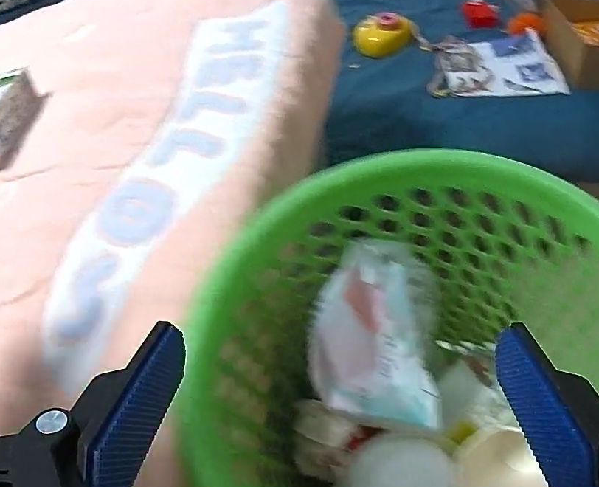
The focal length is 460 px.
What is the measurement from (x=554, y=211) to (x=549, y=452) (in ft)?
0.705

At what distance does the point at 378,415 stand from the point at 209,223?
6.05 inches

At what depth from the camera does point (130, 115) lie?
13.52 inches

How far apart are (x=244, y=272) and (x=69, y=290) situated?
112mm

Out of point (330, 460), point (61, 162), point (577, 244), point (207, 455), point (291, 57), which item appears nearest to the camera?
point (207, 455)

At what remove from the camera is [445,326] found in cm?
38.6

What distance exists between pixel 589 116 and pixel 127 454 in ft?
2.800

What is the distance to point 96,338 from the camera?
0.755 ft

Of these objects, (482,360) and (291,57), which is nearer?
(482,360)

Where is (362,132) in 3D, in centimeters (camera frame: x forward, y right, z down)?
(77.0, 10.9, -19.3)

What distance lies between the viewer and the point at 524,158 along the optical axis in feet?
2.294

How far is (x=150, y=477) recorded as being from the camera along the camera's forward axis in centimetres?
18.2

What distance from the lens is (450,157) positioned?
0.267 meters

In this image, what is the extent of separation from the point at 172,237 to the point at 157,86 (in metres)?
0.170

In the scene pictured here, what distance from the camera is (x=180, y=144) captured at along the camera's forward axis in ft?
1.025

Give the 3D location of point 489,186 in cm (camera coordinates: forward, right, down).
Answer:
(26.8, 11.9, -3.5)

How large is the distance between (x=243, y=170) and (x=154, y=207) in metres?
0.063

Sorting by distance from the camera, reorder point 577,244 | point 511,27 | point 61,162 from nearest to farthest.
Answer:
point 577,244 → point 61,162 → point 511,27

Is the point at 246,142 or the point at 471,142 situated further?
the point at 471,142

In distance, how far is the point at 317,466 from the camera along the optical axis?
0.284 meters

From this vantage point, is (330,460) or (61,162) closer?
(330,460)

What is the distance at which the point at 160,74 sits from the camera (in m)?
0.375

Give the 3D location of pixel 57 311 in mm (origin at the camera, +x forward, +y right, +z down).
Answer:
(243, -145, 43)
